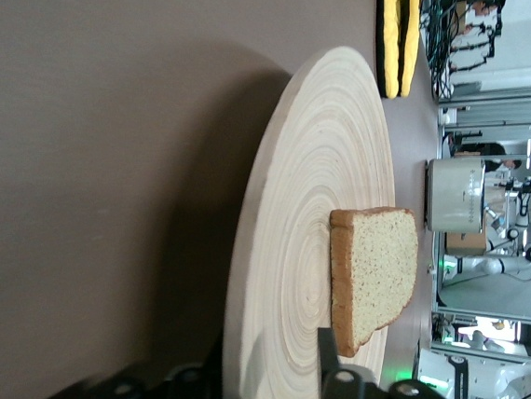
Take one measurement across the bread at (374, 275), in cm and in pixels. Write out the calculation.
Physical size ≈ 10.4 cm
Edges: (373, 209), (375, 329)
Size in pixels = √((375 - 373)² + (329 - 209)²) = 120 px
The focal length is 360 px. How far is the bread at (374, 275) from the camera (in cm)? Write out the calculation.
Distance = focal length × physical size / size in pixels = 360 × 10.4 / 120 = 31.2 cm
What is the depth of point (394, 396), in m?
0.11
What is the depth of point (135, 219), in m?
0.13
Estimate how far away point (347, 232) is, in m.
0.27
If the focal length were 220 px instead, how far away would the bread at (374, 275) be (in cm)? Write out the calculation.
Distance = focal length × physical size / size in pixels = 220 × 10.4 / 120 = 19.1 cm
